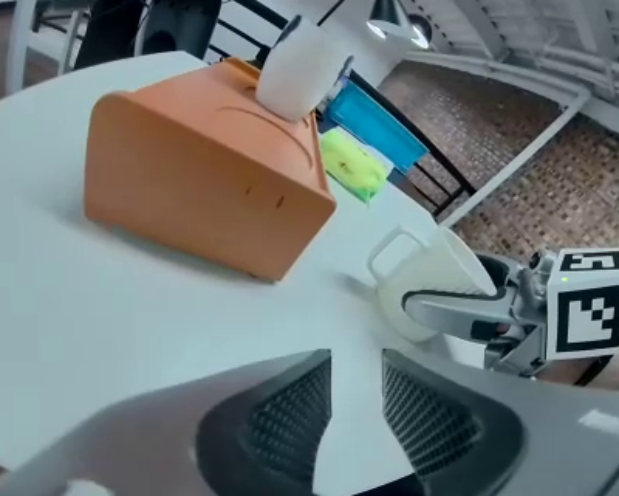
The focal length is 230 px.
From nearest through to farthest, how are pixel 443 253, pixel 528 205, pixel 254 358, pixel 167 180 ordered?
pixel 167 180 → pixel 254 358 → pixel 443 253 → pixel 528 205

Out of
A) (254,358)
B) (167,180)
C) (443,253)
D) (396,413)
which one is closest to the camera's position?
(396,413)

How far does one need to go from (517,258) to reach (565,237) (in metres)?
0.447

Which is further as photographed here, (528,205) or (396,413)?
(528,205)

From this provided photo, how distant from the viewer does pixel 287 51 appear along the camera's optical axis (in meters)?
0.181

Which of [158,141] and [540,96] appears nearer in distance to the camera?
[158,141]

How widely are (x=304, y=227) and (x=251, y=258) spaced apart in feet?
0.144

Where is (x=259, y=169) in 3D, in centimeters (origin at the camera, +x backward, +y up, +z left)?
(-11.9, 4.0, 2.7)

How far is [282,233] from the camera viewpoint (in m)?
0.148

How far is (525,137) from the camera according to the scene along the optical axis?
1687mm

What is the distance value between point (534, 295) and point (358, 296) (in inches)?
6.32

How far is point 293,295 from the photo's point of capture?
0.189 m

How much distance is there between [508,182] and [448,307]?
100.13 inches

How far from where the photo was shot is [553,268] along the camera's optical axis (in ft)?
0.388

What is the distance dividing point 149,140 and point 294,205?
0.273ft

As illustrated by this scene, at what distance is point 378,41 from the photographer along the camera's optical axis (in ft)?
12.792

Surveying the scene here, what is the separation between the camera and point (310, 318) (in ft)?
0.601

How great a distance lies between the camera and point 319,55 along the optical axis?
0.177 meters

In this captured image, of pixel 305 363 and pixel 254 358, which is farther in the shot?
pixel 254 358

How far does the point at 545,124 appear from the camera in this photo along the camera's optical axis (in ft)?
4.859

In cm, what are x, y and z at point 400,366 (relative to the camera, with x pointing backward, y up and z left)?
(-9.4, -5.4, -3.9)

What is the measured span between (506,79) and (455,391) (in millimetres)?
3955

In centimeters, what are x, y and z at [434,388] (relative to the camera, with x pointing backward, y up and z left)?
(-6.7, -5.0, -4.1)
